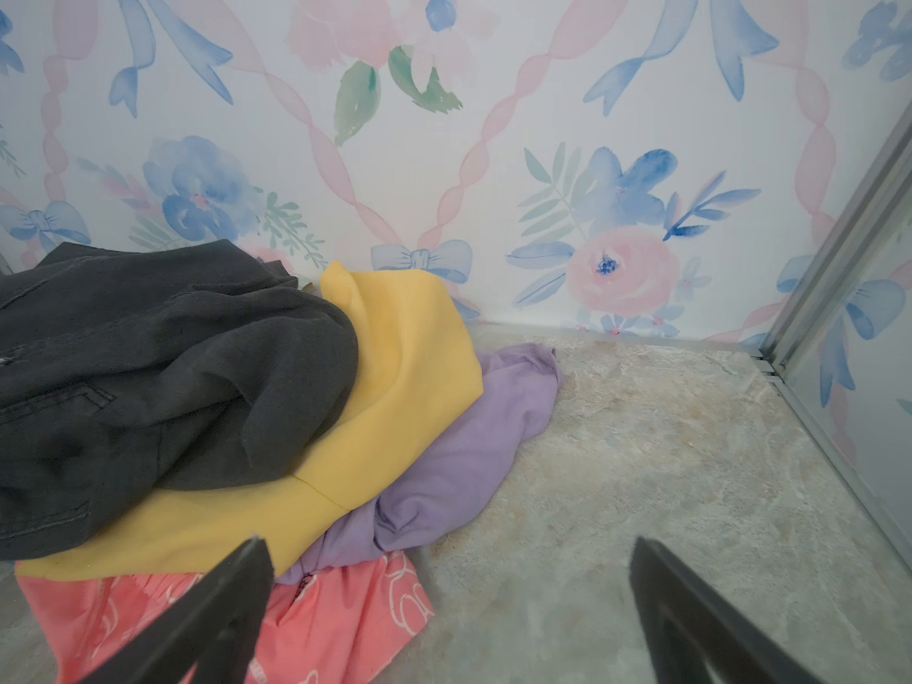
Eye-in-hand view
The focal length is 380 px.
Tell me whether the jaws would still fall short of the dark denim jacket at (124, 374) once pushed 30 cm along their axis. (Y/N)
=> N
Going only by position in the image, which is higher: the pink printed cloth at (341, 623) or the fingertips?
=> the fingertips
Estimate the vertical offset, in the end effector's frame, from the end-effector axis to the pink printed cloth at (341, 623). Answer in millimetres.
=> 175 down
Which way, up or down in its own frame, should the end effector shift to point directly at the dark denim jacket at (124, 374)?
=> down
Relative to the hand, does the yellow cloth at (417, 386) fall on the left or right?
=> left
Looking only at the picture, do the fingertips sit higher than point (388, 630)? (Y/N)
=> Y
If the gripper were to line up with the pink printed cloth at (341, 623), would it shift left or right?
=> left
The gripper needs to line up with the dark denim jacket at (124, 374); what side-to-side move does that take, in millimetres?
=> 227 to the left
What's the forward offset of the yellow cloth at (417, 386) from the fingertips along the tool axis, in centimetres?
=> 19.2
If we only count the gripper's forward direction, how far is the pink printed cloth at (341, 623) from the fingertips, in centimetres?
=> 8.3
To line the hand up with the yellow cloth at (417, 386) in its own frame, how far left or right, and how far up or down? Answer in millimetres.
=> 23 to the left, 76 down
